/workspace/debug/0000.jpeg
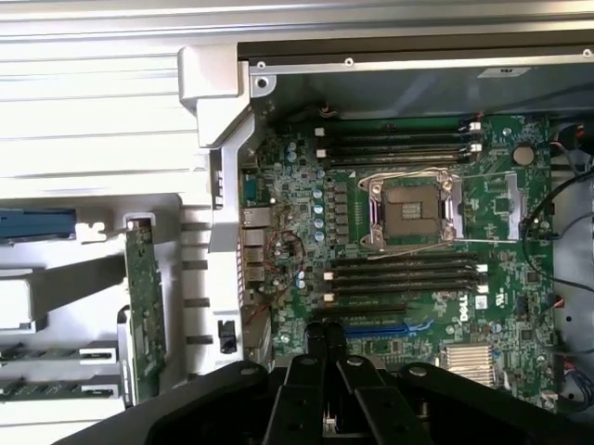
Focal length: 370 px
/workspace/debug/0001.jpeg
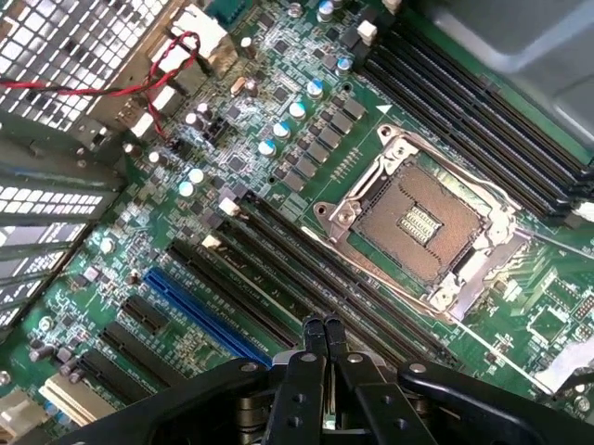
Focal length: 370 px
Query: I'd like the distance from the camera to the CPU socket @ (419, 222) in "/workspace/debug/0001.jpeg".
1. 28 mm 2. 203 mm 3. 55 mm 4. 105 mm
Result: 2.
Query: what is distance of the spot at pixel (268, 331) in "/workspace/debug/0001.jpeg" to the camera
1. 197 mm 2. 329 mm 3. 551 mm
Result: 1.
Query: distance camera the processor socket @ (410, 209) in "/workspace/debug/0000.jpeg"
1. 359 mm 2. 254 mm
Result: 1.
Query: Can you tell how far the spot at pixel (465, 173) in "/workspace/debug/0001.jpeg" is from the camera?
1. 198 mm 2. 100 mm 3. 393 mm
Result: 1.
